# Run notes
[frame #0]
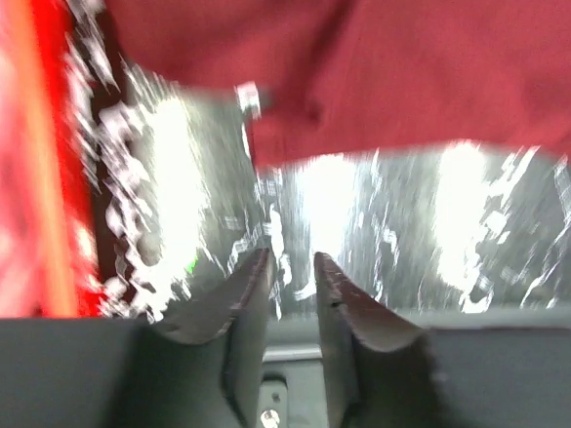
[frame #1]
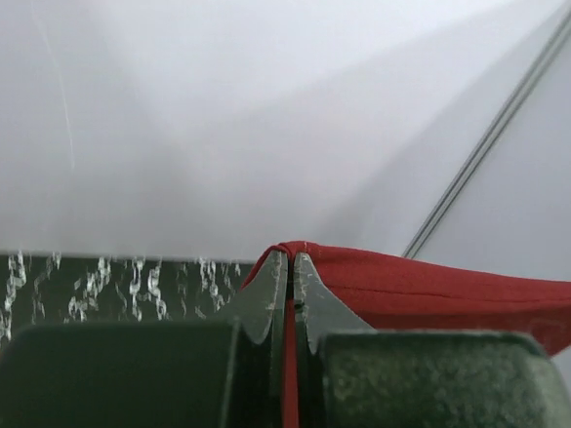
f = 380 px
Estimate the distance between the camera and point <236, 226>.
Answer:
0.958 metres
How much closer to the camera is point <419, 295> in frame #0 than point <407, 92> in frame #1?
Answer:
0.555 metres
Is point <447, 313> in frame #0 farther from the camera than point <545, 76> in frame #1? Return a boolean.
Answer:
false
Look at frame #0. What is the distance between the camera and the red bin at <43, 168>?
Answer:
0.180 metres
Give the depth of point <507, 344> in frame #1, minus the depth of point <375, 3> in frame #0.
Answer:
-0.201 metres
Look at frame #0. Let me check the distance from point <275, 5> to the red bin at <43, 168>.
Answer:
0.160 metres
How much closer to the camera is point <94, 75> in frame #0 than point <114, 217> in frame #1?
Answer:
0.597 metres
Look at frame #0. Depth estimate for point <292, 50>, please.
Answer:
0.240 metres
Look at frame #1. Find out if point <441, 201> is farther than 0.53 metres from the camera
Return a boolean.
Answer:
true
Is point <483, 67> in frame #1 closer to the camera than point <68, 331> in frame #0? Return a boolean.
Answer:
false
